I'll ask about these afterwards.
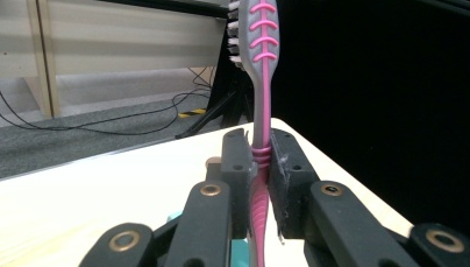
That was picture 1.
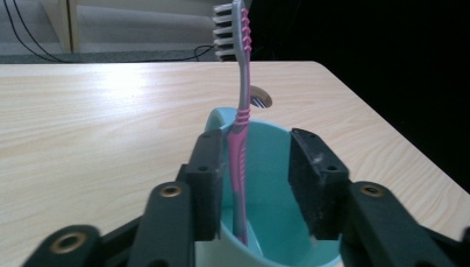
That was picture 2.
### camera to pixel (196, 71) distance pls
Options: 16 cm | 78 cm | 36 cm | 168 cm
36 cm

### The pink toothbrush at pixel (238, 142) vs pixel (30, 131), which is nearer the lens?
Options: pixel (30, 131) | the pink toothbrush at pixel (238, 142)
the pink toothbrush at pixel (238, 142)

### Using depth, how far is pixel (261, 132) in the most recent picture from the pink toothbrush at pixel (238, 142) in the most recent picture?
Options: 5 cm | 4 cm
4 cm

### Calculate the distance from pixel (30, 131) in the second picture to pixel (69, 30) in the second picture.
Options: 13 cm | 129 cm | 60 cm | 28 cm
129 cm

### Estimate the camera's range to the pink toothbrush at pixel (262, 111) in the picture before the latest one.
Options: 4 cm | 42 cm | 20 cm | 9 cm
9 cm

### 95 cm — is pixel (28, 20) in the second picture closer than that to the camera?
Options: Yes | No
No

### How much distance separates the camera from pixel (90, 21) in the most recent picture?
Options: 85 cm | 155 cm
155 cm

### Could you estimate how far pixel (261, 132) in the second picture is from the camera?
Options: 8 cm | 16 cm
16 cm

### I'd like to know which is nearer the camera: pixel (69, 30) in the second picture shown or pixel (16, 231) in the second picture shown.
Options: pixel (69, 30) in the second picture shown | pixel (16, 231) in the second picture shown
pixel (16, 231) in the second picture shown

